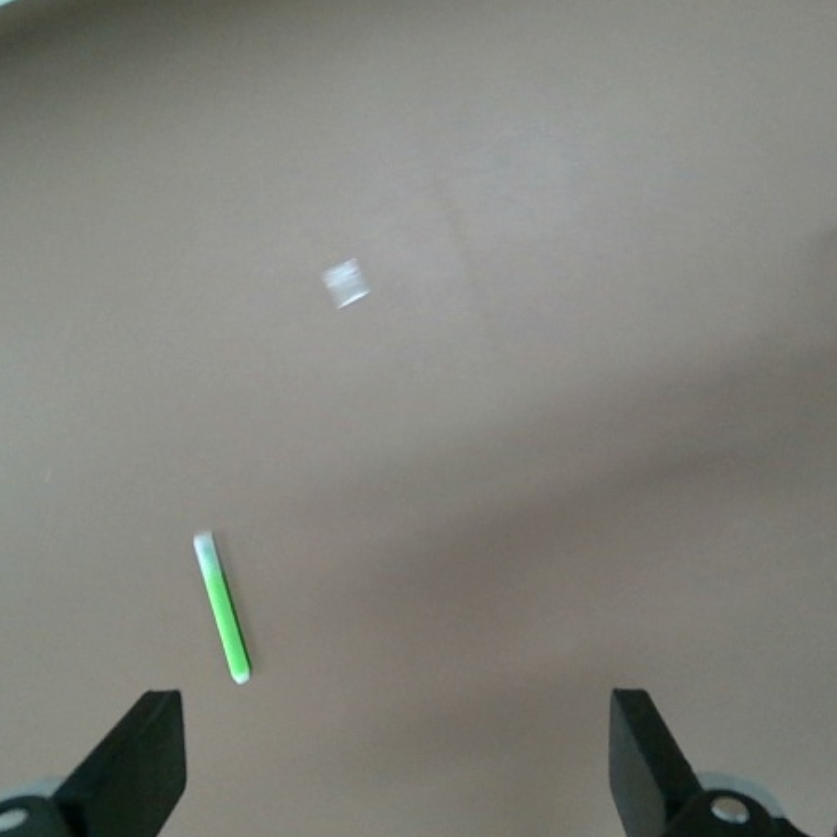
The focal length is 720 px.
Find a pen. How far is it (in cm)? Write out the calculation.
Pixel: (224, 609)
Opposite edges: (201, 532), (244, 683)
Size in the image = sqrt((244 - 201)^2 + (683 - 532)^2) = 157 px
Physical size ≈ 13.9 cm
Distance from the camera = focal length * physical size / size in the image = 720 * 13.9 / 157 = 63.7 cm
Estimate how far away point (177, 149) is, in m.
0.56
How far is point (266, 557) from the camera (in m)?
0.61
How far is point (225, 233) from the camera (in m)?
0.56
